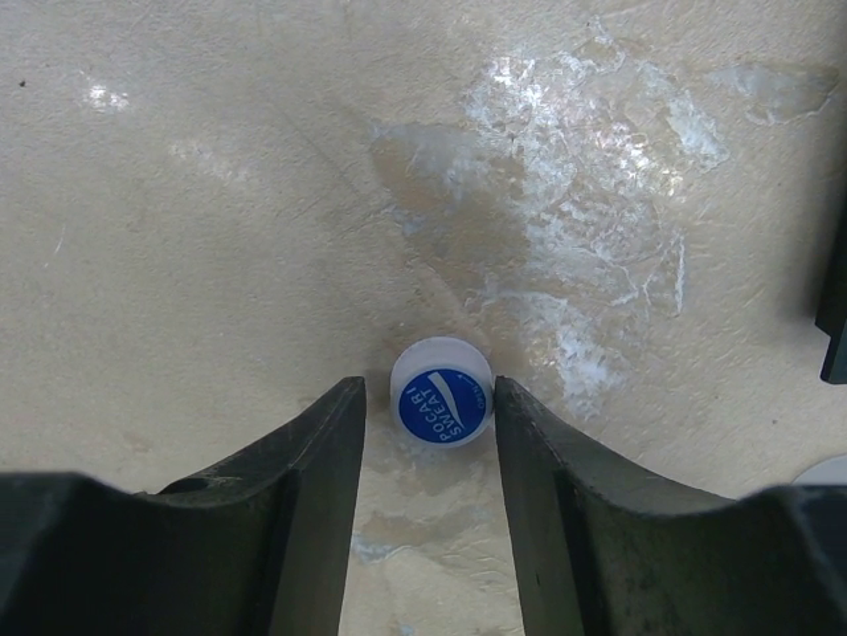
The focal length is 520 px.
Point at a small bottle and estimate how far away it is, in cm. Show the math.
Position in the image: (442, 380)
Endpoints: (442, 337), (442, 447)
Size in pixels = 447 - 337 = 110 px
Actual size ~ 3.1 cm
Distance = focal length * actual size / size in pixels = 520 * 3.1 / 110 = 14.7 cm
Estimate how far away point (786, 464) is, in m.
0.173
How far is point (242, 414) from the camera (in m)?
0.165
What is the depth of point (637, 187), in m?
0.136
